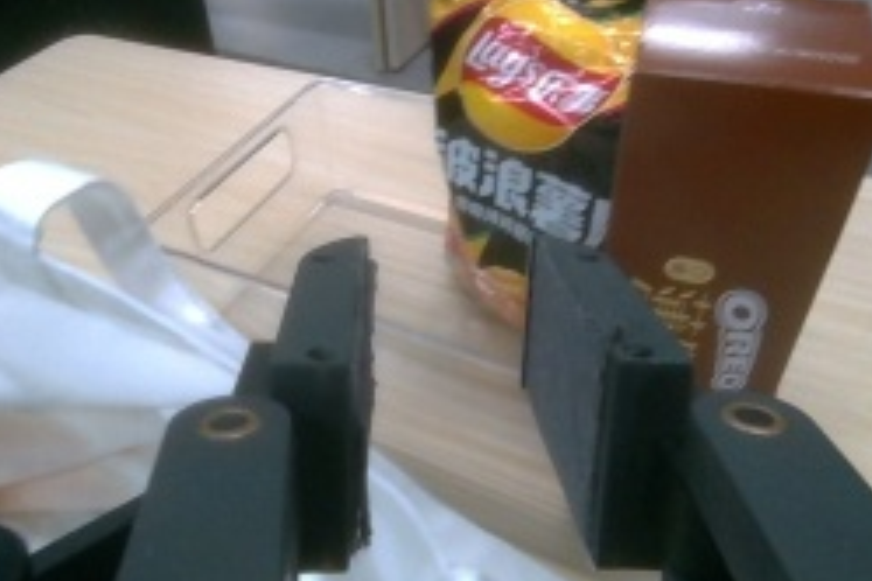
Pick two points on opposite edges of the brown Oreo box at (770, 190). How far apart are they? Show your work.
True size ~ 5.3 cm
Edge pixels: (617, 158), (854, 209)
Size in pixels = sqrt((854 - 617)**2 + (209 - 158)**2) = 242 px
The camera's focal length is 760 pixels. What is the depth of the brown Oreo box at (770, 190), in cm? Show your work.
Distance = focal length * true size / size in pixels = 760 * 5.3 / 242 = 16.6 cm
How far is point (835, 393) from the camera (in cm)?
32.9
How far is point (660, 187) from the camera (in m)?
0.186
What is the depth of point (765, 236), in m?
0.183
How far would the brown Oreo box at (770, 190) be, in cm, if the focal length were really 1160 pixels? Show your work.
Distance = focal length * true size / size in pixels = 1160 * 5.3 / 242 = 25.4 cm
